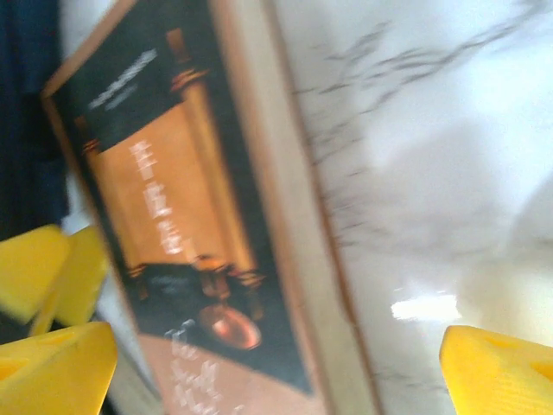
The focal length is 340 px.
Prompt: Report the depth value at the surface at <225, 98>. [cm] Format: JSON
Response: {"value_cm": 10.3}

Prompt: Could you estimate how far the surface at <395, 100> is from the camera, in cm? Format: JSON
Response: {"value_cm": 9.4}

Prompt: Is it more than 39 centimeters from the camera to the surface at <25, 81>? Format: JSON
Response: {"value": false}

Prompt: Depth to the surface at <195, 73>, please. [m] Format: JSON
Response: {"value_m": 0.108}

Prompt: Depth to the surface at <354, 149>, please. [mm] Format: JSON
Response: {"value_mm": 104}

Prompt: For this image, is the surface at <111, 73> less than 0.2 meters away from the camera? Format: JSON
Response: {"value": true}

